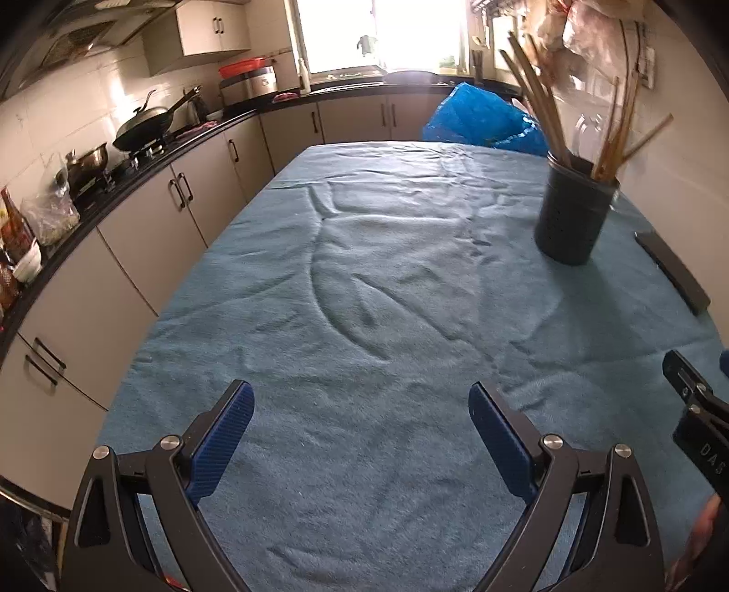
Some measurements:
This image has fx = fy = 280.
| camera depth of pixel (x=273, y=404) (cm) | 17.0 |
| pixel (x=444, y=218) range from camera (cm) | 30.0 |
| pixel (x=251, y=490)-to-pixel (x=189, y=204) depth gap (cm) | 77.9 |
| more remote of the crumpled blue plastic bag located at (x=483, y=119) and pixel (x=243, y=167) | pixel (x=243, y=167) |
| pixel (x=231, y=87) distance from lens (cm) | 107.8 |
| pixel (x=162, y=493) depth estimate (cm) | 4.3 |
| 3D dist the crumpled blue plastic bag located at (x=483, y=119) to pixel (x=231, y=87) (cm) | 134.9 |
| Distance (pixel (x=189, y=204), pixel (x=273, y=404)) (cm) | 107.5 |
